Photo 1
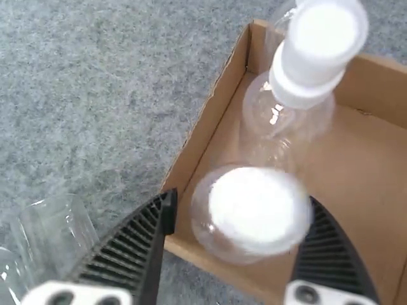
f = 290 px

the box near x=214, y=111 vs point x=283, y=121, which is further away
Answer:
Probably the box near x=214, y=111.
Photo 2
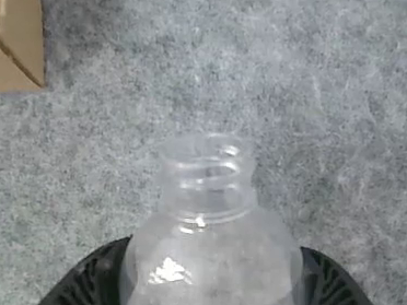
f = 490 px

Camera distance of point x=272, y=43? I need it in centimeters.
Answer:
About 20 centimeters from the camera.
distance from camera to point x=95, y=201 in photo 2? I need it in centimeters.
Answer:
19 centimeters.
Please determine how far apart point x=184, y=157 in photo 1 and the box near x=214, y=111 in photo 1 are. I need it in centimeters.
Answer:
It's about 4 centimeters.
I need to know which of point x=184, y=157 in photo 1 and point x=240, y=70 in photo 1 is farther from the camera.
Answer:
I'd go with point x=240, y=70 in photo 1.
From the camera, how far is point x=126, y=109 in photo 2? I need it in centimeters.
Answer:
It's 19 centimeters away.
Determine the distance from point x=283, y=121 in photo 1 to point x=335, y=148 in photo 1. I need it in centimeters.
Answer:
Best guess: 11 centimeters.
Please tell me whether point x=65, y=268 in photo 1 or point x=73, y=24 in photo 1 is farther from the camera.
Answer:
Point x=73, y=24 in photo 1 is further.
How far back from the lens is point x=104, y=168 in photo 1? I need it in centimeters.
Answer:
It's roughly 22 centimeters from the lens.
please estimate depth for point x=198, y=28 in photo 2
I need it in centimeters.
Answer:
I'd say 20 centimeters.
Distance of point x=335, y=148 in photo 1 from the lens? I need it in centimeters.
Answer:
The depth is 21 centimeters.
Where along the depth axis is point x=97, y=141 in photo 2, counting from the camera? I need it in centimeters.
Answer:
19 centimeters from the camera.
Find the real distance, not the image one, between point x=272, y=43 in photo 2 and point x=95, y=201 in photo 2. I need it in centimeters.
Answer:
Best guess: 9 centimeters.
